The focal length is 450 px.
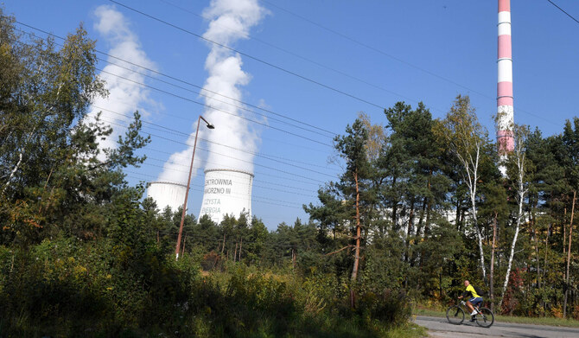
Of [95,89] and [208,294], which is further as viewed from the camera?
[95,89]

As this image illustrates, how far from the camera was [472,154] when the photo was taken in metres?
33.3

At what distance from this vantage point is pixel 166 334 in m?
7.02

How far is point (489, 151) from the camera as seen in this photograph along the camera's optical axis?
1399 inches

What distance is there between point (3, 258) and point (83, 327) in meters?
4.09

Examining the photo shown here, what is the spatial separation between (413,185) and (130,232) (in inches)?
1097

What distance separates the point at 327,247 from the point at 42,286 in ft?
73.9

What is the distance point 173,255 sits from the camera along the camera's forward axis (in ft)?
36.7

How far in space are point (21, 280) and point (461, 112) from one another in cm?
2999

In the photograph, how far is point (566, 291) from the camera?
3288 cm

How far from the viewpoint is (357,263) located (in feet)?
88.2

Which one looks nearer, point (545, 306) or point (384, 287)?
point (384, 287)

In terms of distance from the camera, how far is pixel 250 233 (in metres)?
76.4

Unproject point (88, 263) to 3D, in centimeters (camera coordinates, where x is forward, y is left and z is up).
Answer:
(835, 371, -174)

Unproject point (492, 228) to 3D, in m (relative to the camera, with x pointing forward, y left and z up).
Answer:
(36.78, -16.48, -4.85)

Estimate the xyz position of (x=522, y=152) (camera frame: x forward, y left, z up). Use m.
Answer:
(32.47, -16.72, 1.18)

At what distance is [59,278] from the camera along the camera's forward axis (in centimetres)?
802

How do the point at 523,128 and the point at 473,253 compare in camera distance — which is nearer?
the point at 523,128

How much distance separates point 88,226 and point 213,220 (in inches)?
1545

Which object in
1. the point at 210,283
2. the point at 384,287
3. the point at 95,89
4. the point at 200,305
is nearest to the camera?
the point at 200,305

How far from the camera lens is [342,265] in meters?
27.9

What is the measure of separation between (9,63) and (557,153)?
4024 cm

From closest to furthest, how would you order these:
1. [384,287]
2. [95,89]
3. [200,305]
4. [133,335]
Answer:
[133,335]
[200,305]
[384,287]
[95,89]
